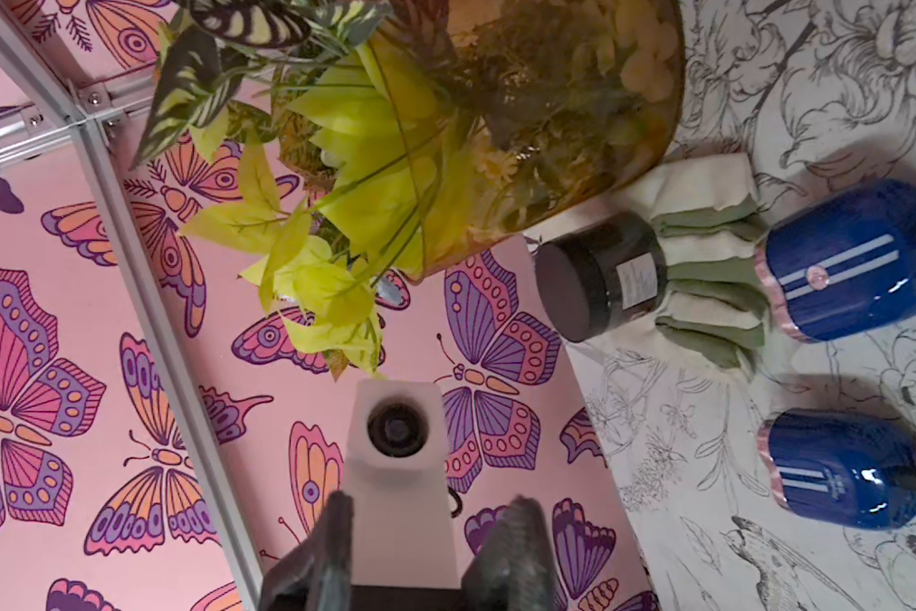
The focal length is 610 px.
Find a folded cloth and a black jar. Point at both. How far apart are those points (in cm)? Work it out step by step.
Folded cloth: pixel (710, 267), depth ≈ 35.8 cm
Black jar: pixel (601, 283), depth ≈ 39.1 cm
Gap in the image plane ≈ 5.2 cm
Depth gap = 39.1 − 35.8 = 3.3 cm
Distance = √(gap in the image plane² + depth gap²) = √(5.2² + 3.3²) = 6.2 cm
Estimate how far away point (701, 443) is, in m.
0.449
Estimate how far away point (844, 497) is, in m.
0.293
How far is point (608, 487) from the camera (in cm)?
71.5
